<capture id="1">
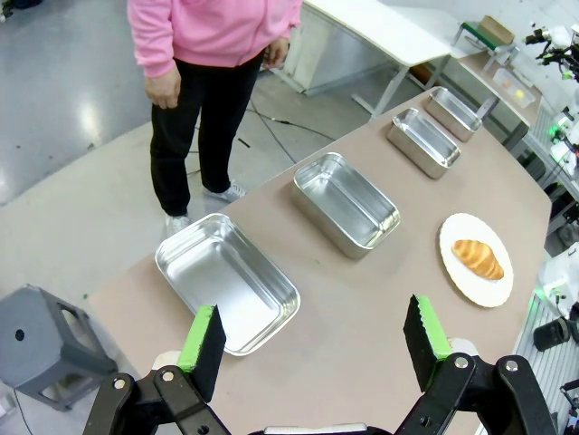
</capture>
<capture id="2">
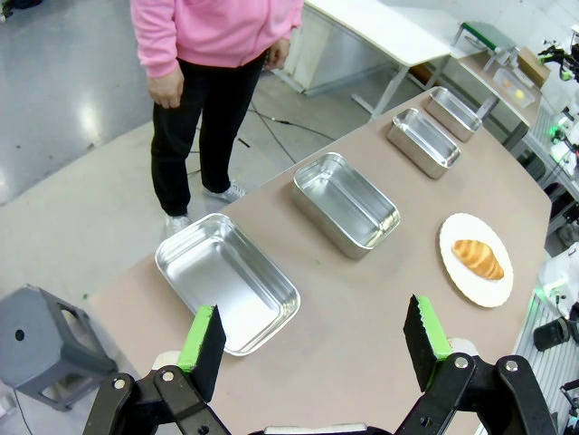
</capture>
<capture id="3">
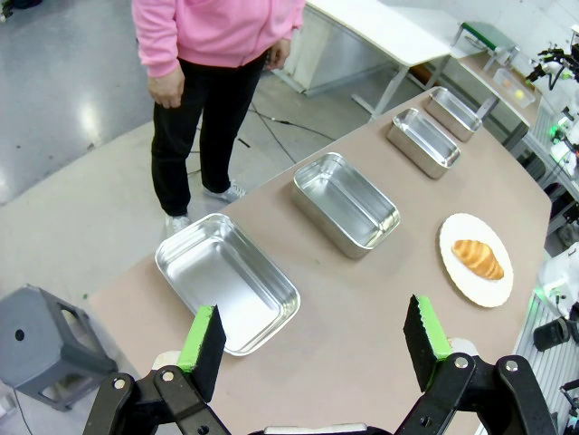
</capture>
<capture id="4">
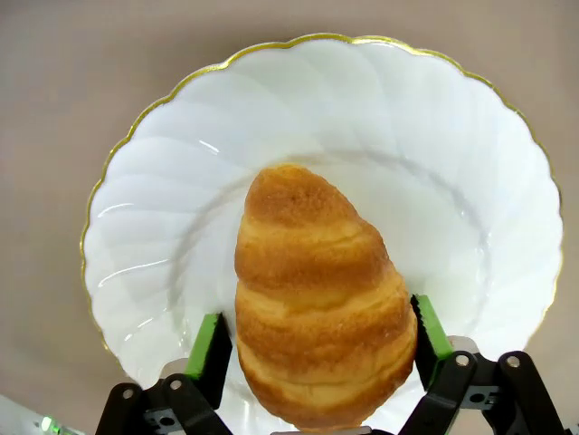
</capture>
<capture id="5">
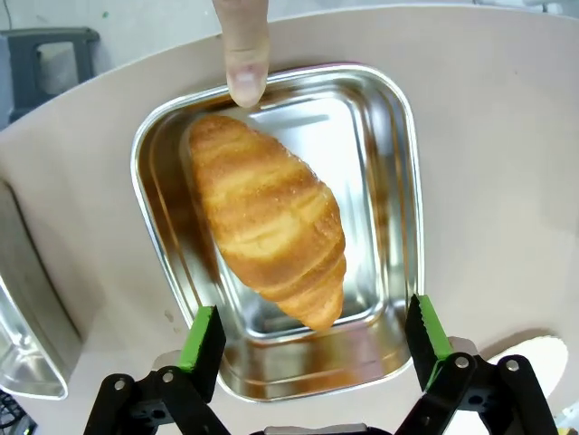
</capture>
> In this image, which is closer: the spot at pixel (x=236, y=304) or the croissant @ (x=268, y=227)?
croissant @ (x=268, y=227)
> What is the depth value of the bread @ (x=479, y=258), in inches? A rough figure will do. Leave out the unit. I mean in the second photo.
23
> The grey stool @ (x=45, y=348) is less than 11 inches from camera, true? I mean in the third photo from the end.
no
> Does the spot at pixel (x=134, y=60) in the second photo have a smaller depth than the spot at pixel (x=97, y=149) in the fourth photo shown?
no
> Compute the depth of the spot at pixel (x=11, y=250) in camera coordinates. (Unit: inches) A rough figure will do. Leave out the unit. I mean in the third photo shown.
44
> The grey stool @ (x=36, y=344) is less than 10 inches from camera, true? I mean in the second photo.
no
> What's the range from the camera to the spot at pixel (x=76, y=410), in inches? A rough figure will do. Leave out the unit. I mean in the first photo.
36
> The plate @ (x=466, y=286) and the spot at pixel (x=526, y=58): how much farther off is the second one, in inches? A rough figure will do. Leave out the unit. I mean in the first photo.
69
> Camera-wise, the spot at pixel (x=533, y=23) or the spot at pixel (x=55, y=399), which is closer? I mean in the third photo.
spot at pixel (x=55, y=399)
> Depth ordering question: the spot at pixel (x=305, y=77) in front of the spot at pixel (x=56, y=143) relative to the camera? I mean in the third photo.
no
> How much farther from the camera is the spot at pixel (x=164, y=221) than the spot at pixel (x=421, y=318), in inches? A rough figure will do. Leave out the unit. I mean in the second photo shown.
52
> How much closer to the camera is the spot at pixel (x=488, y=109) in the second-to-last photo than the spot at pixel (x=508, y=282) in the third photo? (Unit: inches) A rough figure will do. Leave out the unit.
21
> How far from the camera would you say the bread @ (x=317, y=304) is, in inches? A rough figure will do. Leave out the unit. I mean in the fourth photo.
4
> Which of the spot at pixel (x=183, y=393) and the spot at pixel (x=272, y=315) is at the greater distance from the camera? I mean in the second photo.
spot at pixel (x=272, y=315)
